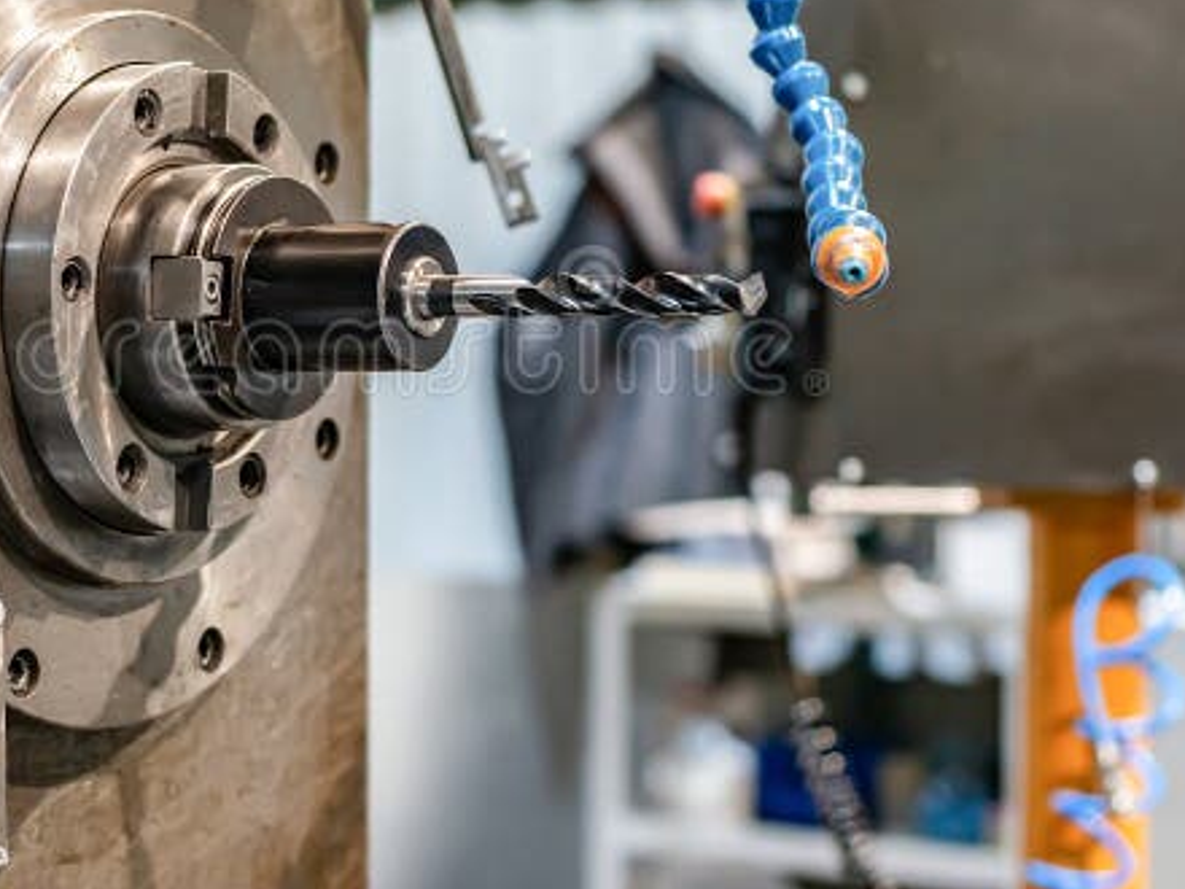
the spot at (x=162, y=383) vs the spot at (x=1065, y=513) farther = The spot at (x=1065, y=513)
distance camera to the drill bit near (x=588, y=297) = 1.17 m
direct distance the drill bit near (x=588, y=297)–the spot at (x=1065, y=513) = 0.62 m
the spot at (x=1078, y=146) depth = 1.63 m
